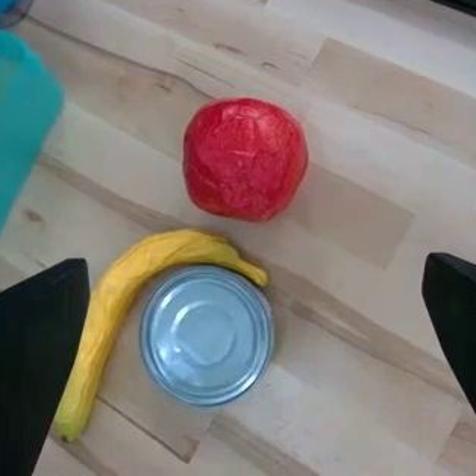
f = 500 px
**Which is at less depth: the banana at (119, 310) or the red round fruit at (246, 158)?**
Between the banana at (119, 310) and the red round fruit at (246, 158), the lens is nearest to the red round fruit.

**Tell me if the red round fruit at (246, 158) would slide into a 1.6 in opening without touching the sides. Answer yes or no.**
No.

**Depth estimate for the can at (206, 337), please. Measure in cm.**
The distance from the camera to the can at (206, 337) is 31.0 cm.

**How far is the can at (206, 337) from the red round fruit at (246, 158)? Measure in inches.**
Taking depth into account, the can at (206, 337) and the red round fruit at (246, 158) are 4.6 in apart.

